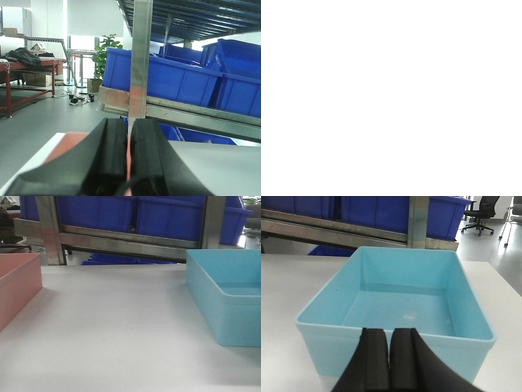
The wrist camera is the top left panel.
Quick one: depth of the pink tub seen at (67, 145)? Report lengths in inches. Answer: The camera is 20.1 inches from the pink tub seen at (67, 145).
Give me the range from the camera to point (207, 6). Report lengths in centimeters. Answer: About 100.2 centimeters.
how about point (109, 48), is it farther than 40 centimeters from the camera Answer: Yep
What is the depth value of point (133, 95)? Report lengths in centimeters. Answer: Looks like 74.8 centimeters.
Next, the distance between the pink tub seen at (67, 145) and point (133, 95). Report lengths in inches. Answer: I'd say 12.5 inches.
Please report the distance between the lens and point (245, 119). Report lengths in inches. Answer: That's 30.8 inches.
